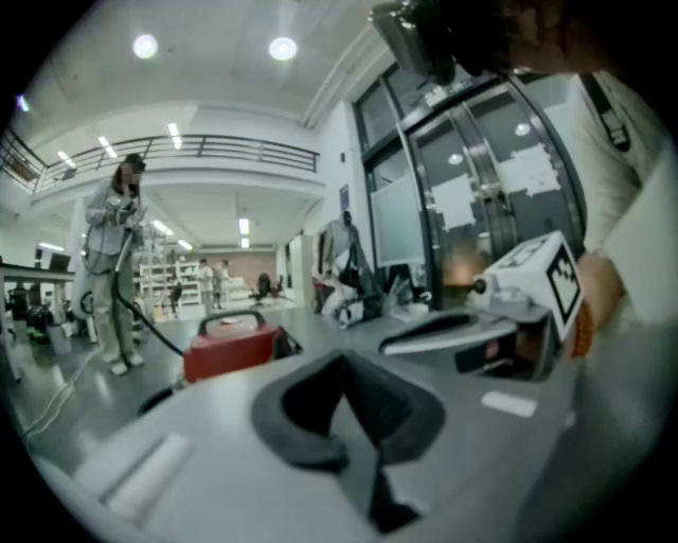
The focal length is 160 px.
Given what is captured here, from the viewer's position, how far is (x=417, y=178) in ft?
5.646

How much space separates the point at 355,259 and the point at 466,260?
51.48 inches

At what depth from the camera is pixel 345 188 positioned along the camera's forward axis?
2.582 m

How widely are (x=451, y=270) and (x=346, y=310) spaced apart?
47.33 inches

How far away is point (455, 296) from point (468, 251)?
1.619 feet

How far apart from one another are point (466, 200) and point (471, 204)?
6.7 cm

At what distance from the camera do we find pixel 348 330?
4.706 feet

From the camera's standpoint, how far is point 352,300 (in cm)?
175.0

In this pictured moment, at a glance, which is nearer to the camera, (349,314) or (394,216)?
(349,314)

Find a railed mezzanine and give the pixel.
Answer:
(228, 147)

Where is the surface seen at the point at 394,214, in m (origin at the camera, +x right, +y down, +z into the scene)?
(0.767, -0.803, 2.157)

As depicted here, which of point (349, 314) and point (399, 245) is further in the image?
point (399, 245)

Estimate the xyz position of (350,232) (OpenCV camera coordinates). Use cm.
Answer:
(12.6, -52.9, 218.6)

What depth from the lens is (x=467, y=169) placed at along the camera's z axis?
4.107 feet

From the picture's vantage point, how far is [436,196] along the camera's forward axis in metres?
1.595

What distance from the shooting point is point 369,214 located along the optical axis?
2.434 meters

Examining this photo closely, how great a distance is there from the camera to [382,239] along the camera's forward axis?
2362 mm
